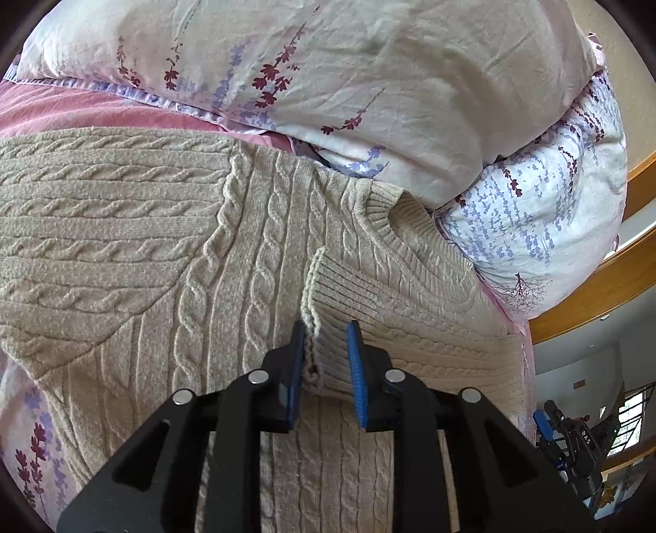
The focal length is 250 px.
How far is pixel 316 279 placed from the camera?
0.464ft

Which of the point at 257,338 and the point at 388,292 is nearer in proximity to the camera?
the point at 257,338

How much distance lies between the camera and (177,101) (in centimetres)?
12.8

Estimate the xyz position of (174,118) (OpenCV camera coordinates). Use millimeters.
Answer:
(-109, -107, 134)

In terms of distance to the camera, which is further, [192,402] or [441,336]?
[441,336]

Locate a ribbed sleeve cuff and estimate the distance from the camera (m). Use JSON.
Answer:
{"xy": [332, 294], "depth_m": 0.144}

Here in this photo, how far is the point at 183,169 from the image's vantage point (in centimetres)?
12.0

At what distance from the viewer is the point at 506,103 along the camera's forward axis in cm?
12.2

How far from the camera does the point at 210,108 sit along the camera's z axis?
13.7 cm

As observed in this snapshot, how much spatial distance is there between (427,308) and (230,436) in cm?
19.2

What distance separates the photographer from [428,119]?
138 mm

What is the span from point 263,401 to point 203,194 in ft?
0.358

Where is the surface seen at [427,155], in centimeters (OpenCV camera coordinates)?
(7.5, -8.4, 16.4)

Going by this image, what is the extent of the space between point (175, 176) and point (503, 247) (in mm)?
328

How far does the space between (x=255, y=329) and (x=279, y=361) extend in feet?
0.096

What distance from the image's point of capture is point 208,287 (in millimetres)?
106

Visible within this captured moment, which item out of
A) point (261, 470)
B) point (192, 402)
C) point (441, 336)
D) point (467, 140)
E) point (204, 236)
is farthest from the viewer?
point (441, 336)

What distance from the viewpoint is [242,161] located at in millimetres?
140

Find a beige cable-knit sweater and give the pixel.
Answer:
[135,254]
